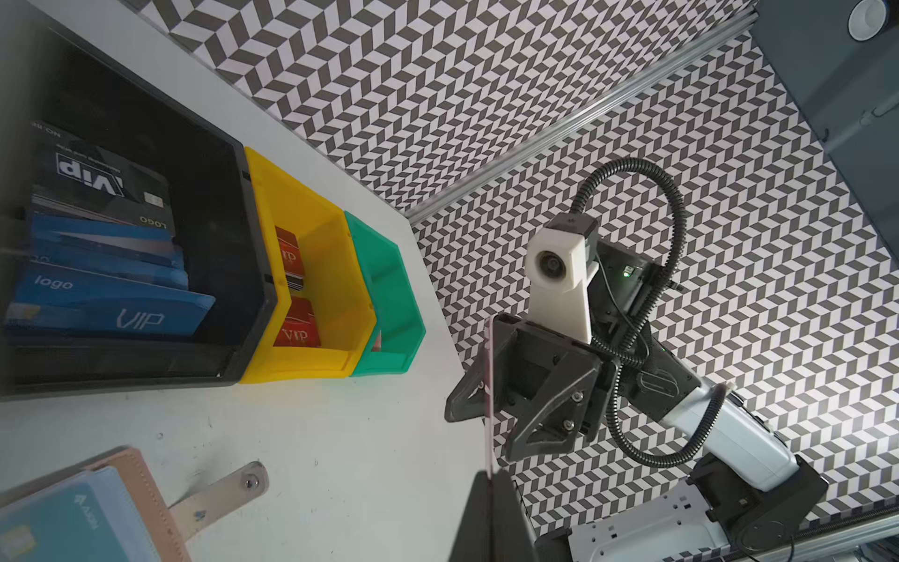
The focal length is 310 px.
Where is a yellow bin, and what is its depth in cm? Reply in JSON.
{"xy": [301, 362], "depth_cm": 28.9}
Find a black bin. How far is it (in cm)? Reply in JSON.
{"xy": [121, 369], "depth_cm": 17.4}
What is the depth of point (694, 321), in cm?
73.3
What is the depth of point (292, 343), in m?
0.321
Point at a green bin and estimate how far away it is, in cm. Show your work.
Pixel: (384, 362)
Opposite edges: (383, 236), (390, 373)
Span in the image = √((390 − 383)² + (373 − 236)²) = 137 px
True span ≈ 19.0 cm
Depth = focal length × true span ÷ span in the image = 310 × 19.0 ÷ 137 = 43.0 cm
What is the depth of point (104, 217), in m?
0.206
